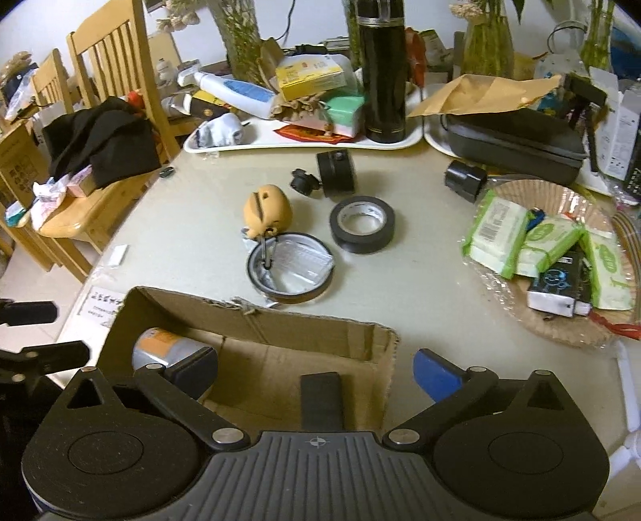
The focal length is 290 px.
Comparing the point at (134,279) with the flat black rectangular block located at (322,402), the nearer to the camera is the flat black rectangular block located at (322,402).
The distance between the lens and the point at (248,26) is 42.6cm.
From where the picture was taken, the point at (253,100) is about 47.9cm away.
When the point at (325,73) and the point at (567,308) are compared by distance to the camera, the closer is the point at (567,308).
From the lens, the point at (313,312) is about 28.7cm away.
